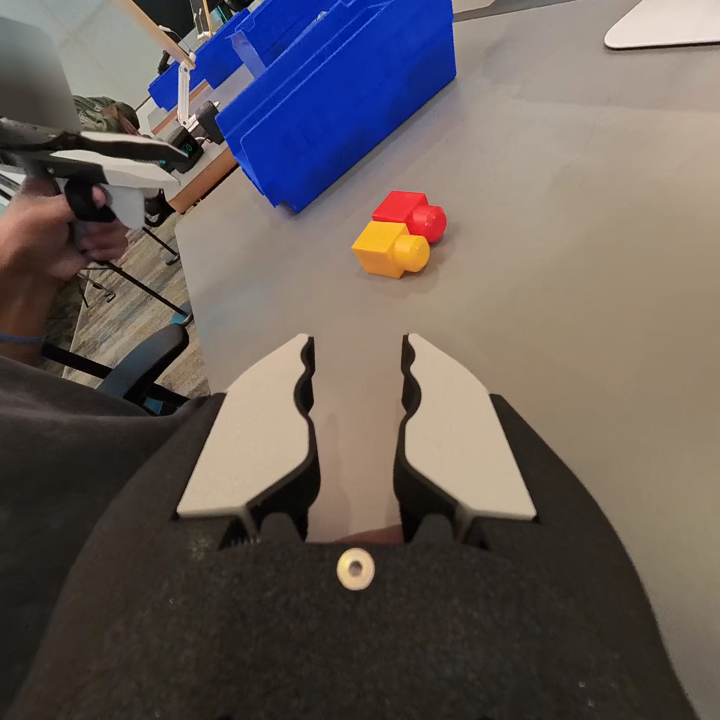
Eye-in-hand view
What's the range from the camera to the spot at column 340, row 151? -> 374 millimetres
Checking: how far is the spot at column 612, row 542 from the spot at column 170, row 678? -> 74 millimetres
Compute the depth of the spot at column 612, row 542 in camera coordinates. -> 57 millimetres
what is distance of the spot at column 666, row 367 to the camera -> 145 millimetres
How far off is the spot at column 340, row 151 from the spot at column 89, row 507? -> 421 millimetres
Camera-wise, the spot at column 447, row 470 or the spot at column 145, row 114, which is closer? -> the spot at column 447, row 470
